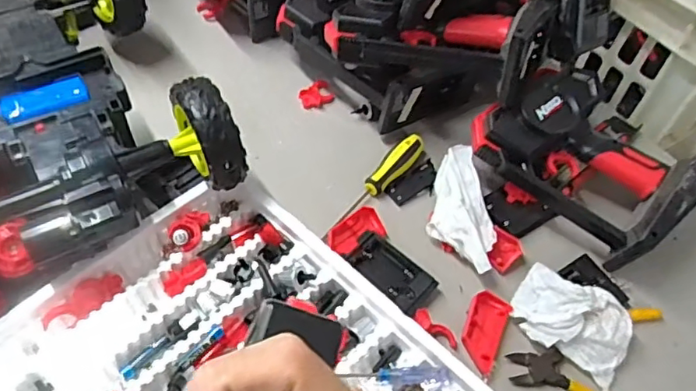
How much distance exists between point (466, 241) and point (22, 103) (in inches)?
15.89

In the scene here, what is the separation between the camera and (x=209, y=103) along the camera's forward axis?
1.461 ft

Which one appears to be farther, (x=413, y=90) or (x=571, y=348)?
(x=413, y=90)

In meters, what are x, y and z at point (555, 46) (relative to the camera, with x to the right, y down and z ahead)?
(0.207, -0.149, 0.576)

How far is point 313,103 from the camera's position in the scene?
634 millimetres

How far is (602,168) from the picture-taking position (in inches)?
21.62

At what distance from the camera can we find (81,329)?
44.5 cm

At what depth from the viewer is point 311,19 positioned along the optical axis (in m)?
0.613

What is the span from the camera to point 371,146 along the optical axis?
598 mm

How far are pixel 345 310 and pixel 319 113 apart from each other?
246 millimetres

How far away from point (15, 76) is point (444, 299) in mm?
431

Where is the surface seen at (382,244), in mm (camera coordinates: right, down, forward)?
(32, 45, 528)

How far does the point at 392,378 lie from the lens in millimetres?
430

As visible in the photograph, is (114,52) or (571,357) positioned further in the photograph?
(114,52)

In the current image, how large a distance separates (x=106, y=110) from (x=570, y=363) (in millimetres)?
439

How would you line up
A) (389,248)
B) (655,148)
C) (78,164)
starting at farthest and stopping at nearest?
(655,148) > (389,248) > (78,164)

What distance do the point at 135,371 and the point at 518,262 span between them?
34.5cm

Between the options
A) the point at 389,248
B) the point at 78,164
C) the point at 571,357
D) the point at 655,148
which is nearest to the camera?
the point at 78,164

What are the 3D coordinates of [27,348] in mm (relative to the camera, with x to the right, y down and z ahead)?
(-246, 118, 443)

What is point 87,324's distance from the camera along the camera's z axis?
44.7cm

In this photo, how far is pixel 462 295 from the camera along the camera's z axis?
0.515 m

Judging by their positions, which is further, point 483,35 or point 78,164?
point 483,35

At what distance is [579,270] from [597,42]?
24.3 cm
